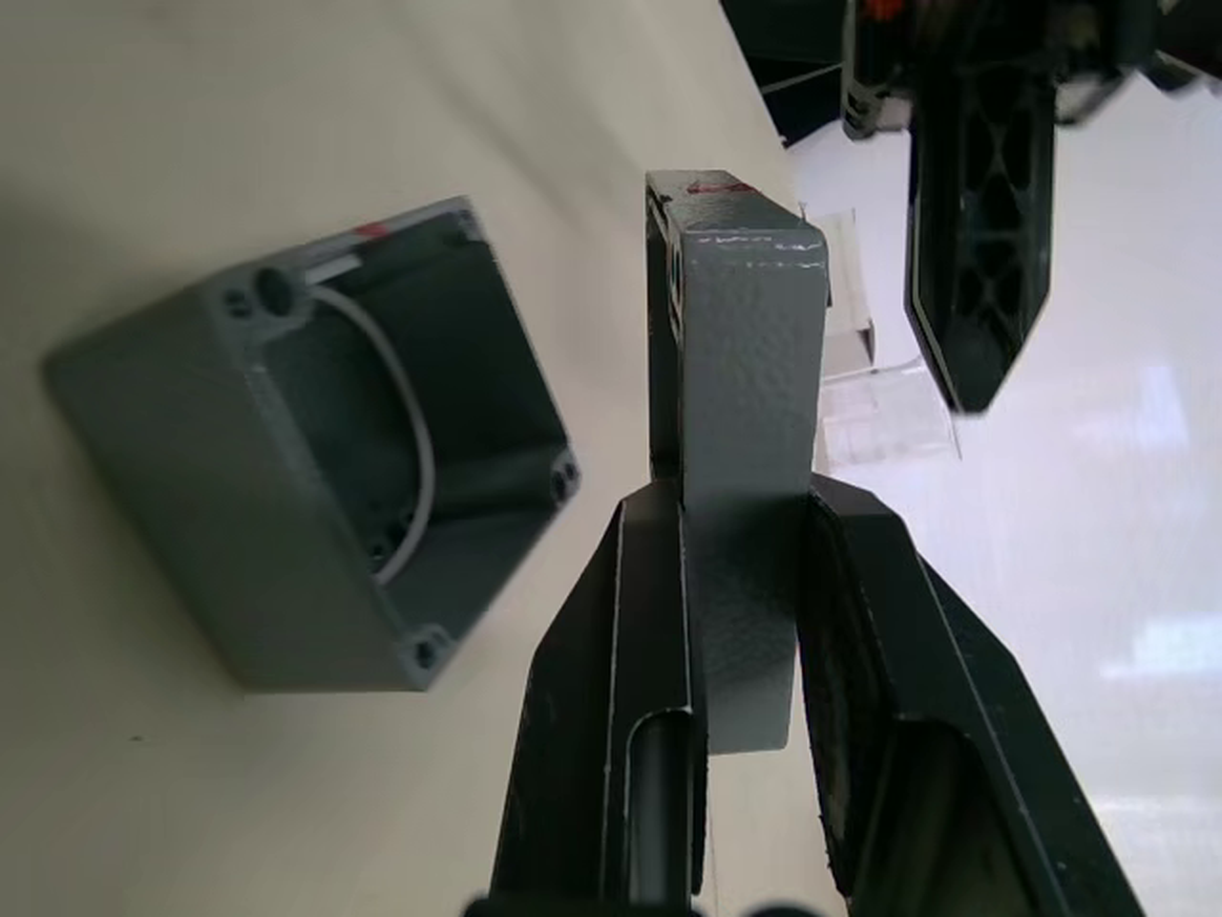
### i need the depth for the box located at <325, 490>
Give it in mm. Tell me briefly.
From the viewpoint of this photo, the box located at <325, 490> is 112 millimeters away.

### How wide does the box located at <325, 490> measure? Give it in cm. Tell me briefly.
To fit around the box located at <325, 490>, the fingers should spread 8.8 centimeters.

